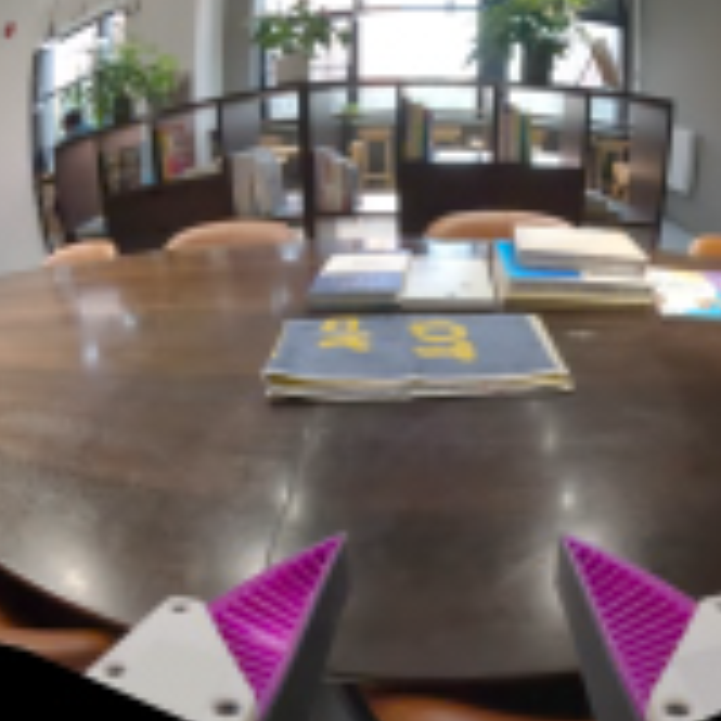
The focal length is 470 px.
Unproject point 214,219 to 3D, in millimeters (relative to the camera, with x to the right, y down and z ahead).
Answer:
(-682, -625, 2017)

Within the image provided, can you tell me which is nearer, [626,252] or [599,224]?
[626,252]

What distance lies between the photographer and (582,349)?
1.950 ft

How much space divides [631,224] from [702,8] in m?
3.599

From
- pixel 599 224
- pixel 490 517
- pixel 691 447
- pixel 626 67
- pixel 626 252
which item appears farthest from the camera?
pixel 626 67

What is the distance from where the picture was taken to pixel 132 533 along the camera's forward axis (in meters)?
0.380

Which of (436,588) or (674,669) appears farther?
(436,588)

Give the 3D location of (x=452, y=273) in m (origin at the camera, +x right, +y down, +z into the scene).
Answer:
(0.159, -0.153, 0.815)

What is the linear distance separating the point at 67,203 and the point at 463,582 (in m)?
3.411

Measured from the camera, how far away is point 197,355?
26.24 inches

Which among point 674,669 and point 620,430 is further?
point 620,430

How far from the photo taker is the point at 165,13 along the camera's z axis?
4591 mm

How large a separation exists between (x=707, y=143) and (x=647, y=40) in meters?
1.964

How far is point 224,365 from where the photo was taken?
63.2 centimetres

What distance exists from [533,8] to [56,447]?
1995mm

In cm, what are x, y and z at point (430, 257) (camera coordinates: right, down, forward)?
(13.2, -19.9, 89.4)

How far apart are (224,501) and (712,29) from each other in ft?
16.552

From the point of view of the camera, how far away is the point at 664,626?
0.079 m

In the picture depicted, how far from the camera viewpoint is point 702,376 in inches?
19.92

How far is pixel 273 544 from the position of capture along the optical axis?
37.0 cm

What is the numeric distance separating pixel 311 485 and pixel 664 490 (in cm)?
32.9

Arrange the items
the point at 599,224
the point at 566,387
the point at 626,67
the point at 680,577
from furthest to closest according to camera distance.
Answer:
the point at 626,67 > the point at 599,224 > the point at 566,387 > the point at 680,577

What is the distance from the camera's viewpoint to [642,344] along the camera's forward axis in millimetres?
593
